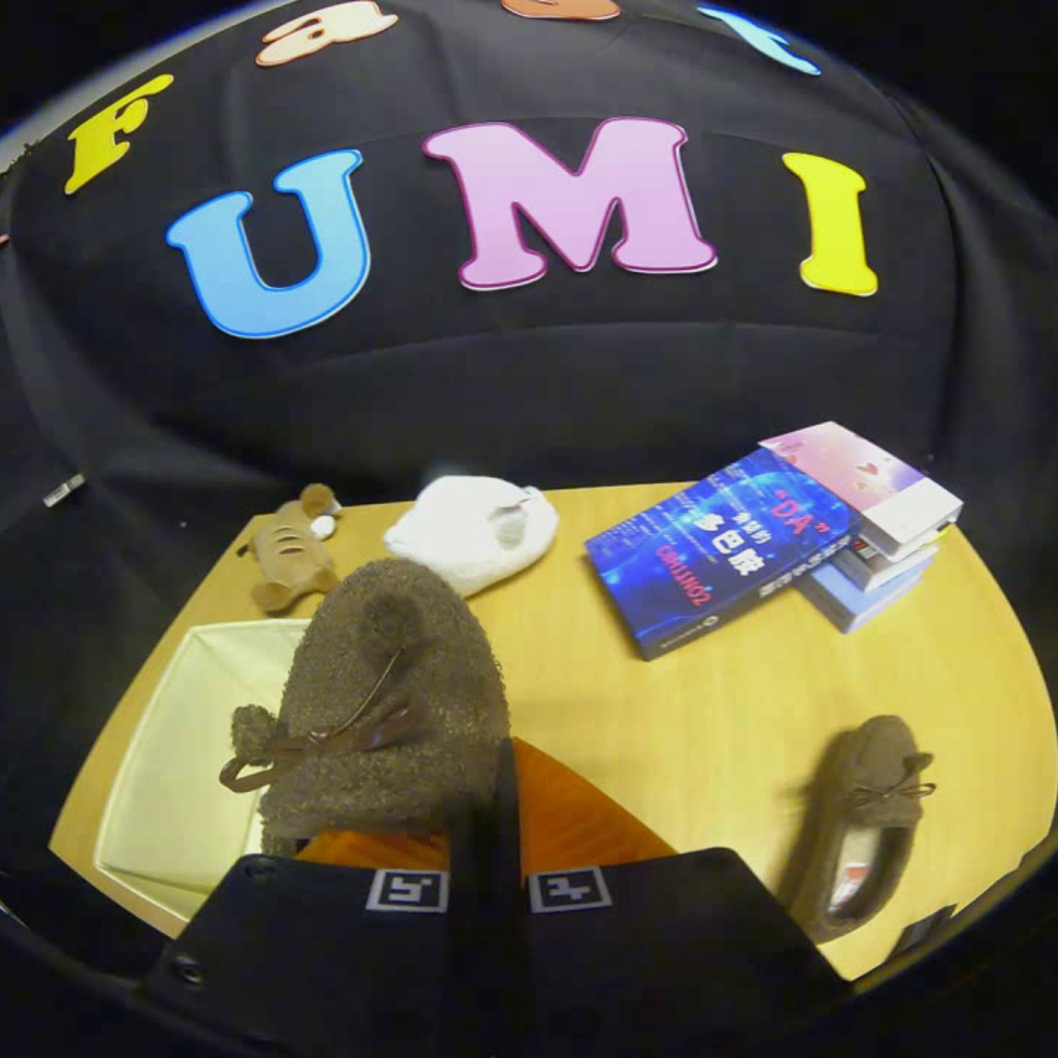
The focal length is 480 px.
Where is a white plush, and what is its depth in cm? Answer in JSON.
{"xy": [475, 531], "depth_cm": 51.1}
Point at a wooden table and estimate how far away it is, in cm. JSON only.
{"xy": [714, 706], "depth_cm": 38.0}
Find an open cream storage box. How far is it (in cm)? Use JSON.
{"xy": [169, 781], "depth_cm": 28.3}
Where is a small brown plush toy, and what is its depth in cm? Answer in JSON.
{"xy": [290, 551], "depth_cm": 64.4}
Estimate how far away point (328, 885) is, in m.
0.059
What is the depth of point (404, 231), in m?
0.520
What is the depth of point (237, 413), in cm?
75.3
